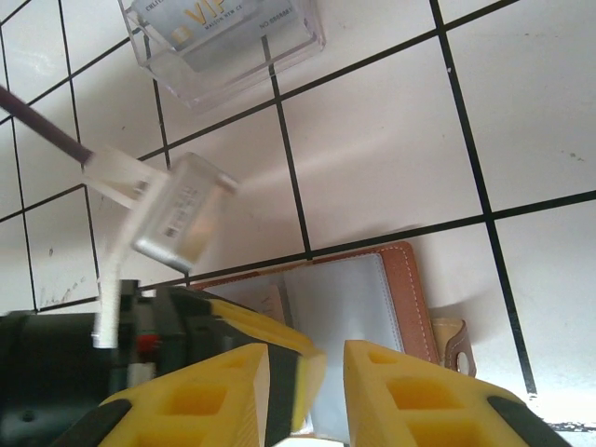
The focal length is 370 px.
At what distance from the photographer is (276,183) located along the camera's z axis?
0.768 feet

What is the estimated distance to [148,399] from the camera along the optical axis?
0.065m

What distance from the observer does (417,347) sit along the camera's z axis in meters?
0.188

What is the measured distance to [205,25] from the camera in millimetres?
223

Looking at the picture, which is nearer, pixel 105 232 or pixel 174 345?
pixel 174 345

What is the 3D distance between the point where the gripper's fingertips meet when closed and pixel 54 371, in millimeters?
97

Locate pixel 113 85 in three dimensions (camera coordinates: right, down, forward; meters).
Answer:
(-0.154, -0.119, 0.304)

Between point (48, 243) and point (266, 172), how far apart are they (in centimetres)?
24.6

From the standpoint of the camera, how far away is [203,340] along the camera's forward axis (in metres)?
0.142

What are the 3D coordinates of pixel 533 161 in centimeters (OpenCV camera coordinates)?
(11.1, -3.1, 17.1)

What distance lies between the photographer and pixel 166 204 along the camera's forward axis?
0.133 metres

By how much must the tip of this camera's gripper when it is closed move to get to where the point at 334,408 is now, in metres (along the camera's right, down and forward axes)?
(0.019, 0.068, 0.115)

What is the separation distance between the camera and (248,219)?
0.798 ft

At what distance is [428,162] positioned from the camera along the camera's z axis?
0.632 feet

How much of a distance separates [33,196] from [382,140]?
341mm

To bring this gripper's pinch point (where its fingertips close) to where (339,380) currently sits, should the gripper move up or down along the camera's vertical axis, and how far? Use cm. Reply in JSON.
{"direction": "down", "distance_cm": 5.1}

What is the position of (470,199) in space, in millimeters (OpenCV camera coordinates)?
(87, -14, 184)

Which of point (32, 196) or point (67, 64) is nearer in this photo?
point (67, 64)

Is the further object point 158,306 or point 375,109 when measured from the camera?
point 375,109

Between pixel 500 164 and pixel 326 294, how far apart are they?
0.368 ft

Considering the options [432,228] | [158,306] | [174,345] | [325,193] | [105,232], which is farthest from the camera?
[105,232]

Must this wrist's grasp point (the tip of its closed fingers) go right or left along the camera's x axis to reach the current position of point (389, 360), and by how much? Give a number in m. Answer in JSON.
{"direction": "right", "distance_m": 0.017}

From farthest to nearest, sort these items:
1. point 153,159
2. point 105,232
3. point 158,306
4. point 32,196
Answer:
point 32,196 > point 105,232 > point 153,159 > point 158,306

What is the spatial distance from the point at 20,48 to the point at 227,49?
272 mm

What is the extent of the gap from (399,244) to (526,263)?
5.9 cm

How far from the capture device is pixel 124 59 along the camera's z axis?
29.8 centimetres

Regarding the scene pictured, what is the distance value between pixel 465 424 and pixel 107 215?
1.030ft
